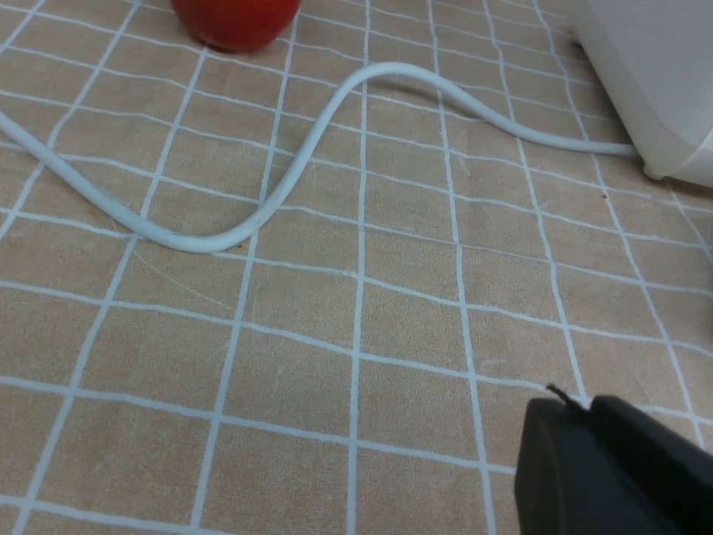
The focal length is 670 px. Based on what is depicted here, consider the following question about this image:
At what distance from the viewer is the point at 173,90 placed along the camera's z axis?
0.34 metres

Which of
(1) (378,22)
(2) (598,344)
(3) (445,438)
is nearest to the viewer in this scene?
(3) (445,438)

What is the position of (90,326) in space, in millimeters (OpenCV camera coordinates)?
(-93, 21, 231)

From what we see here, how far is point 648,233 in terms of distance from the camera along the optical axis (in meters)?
0.38

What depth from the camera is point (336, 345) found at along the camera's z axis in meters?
0.26

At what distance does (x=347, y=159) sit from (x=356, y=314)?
10.2 centimetres

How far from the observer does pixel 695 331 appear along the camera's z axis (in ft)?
1.10

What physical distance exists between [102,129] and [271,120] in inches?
3.40

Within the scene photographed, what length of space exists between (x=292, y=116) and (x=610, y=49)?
0.829 ft

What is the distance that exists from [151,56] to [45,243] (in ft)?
0.48

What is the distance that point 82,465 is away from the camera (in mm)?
199

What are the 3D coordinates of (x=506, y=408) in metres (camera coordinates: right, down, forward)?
(0.059, 0.055, 0.265)

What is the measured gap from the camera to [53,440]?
20.0 cm

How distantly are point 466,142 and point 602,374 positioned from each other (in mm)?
159

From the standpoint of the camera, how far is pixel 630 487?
89mm

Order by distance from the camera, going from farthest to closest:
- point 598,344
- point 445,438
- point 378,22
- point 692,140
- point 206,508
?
point 378,22, point 692,140, point 598,344, point 445,438, point 206,508

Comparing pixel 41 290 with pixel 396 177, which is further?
pixel 396 177

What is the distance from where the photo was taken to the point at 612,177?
41.4cm

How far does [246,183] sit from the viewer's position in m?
0.31

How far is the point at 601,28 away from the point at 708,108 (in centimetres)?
14.9

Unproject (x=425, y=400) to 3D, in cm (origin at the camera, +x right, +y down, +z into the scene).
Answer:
(2.6, 5.1, 25.5)

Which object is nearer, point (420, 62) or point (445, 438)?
point (445, 438)

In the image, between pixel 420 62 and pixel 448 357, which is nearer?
pixel 448 357
